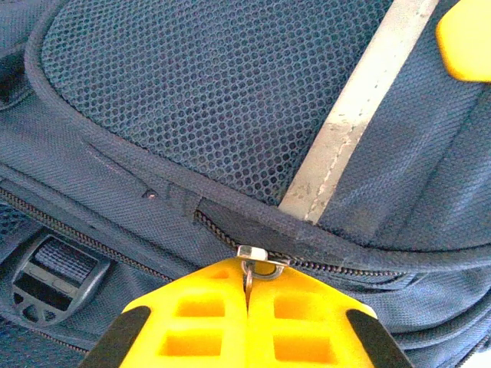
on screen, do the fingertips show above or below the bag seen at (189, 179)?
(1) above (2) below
(2) below
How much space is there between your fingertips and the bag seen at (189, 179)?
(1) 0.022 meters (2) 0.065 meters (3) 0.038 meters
(3) 0.038 meters
